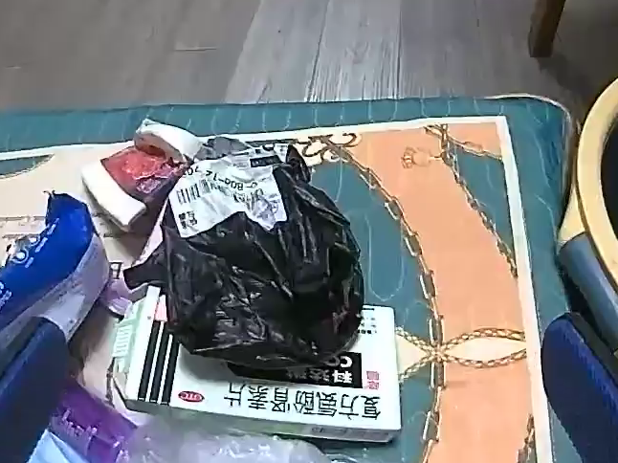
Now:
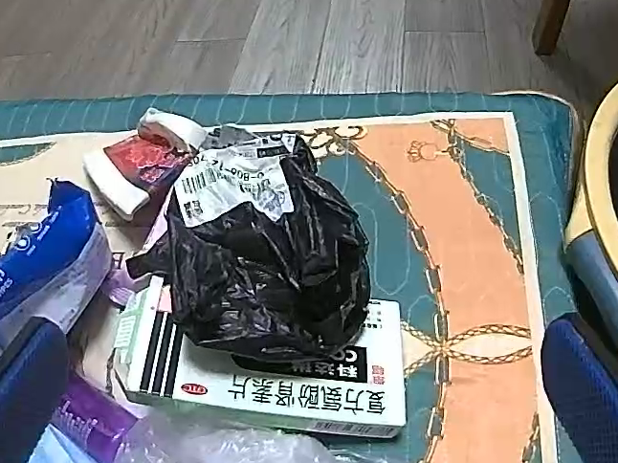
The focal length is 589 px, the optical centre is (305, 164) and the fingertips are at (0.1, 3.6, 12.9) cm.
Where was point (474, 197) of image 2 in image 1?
[467, 202]
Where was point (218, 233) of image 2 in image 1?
[212, 243]
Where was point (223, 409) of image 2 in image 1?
[219, 416]
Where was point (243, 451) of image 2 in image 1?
[239, 457]
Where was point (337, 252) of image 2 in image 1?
[329, 260]
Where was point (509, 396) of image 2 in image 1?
[503, 399]
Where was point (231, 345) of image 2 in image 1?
[226, 353]
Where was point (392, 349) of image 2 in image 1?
[387, 355]
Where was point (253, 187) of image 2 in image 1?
[246, 197]
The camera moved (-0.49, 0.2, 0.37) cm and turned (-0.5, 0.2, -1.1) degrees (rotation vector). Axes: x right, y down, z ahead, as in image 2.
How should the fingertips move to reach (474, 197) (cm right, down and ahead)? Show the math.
Match in image 1: (467, 202)
Lens distortion: small
Without the rotation = (467, 202) rotated by (0.5, -0.2, 1.1) degrees = (464, 200)
Disparity in x = 464 - 474 = -10 px
Pixels from centre = 464 - 305 = 159 px
Depth = (focal length * move right - pixels from centre * move ahead) / disparity = (589 * (-0.49) - 159 * 0.37) / (-10) = (-288.61 - 58.83) / (-10) = -347.44 / (-10) = 34.7 cm
Right of the camera: about 10.2 cm
Down from the camera: about 2.0 cm
From the fingertips = (right, down, depth) - fingertips = (10.2, 2.0, 34.7) - (0.1, 3.6, 12.9) = (10.1, -1.6, 21.8) cm
Between the fingers? no
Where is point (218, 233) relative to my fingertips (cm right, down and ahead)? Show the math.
Match in image 1: (212, 243)
Lens distortion: small
Without the rotation = (212, 243) rotated by (0.5, -0.2, 1.1) degrees = (209, 236)
Disparity in x = 209 - 218 = -9 px, too small to triangulate
Depth by eye: about 27.8 cm
Right of the camera = (x - centre x) * depth / focal length = (218 - 305) * 27.8 / 589 = -4.1 cm
Down from the camera = (y - centre y) * depth / focal length = (233 - 164) * 27.8 / 589 = 3.3 cm
From the fingertips = (right, down, depth) - fingertips = (-4.1, 3.3, 27.8) - (0.1, 3.6, 12.9) = (-4.2, -0.3, 14.9) cm
Between the fingers? no
